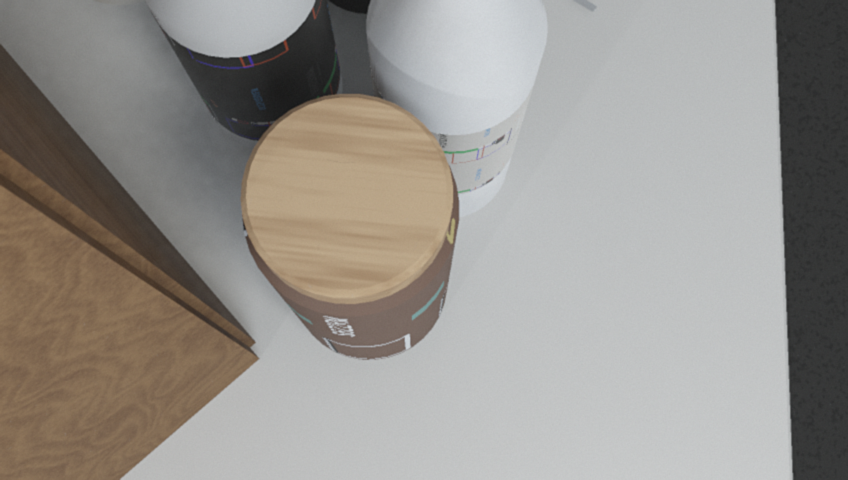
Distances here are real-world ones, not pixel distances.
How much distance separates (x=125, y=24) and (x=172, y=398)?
0.652ft

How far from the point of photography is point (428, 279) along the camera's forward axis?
0.29m

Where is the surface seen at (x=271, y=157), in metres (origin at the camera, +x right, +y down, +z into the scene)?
(-0.046, -0.025, 0.284)

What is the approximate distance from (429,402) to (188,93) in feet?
0.61

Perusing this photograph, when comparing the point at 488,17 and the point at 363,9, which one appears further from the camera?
the point at 363,9

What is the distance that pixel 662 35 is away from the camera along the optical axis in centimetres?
46.0

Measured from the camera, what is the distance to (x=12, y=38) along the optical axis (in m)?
0.46

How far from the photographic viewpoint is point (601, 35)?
0.46 metres

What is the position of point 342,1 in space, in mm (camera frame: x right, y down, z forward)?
(-39, -115, 454)

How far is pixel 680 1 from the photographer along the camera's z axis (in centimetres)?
46.4

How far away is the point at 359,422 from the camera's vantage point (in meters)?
0.42

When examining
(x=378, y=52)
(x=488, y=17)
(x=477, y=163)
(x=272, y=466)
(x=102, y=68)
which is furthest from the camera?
(x=102, y=68)

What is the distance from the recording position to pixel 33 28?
458 mm

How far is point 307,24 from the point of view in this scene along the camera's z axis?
34.9 centimetres

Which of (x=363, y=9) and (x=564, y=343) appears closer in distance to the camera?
(x=564, y=343)

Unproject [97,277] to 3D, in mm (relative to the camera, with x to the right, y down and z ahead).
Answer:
(-76, 9, 220)

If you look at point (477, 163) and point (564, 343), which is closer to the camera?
point (477, 163)

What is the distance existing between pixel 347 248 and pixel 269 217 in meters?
0.03

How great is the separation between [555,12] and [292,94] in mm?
150

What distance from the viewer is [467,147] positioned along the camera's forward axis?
0.34 metres

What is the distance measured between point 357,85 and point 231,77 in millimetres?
103

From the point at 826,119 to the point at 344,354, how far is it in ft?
3.60

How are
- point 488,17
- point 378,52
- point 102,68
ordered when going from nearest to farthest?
point 488,17
point 378,52
point 102,68
